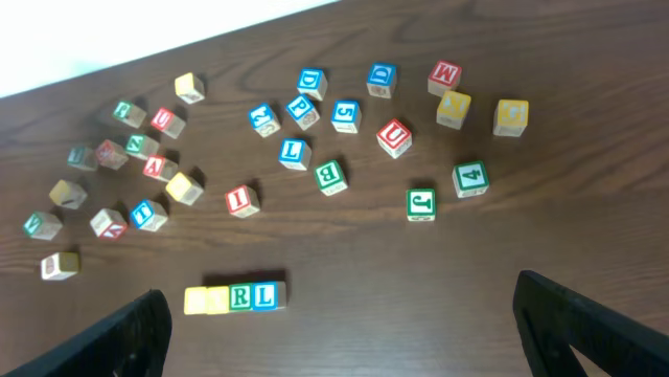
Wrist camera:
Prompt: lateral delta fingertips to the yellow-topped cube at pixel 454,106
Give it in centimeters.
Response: 14.0 cm right.

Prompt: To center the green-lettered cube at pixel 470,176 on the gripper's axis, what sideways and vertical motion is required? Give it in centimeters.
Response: 14.9 cm right, 7.0 cm down.

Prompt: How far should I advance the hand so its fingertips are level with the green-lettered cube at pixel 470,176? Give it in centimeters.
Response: Roughly 26.6 cm.

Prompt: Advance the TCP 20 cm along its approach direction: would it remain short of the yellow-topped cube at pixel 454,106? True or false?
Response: True.

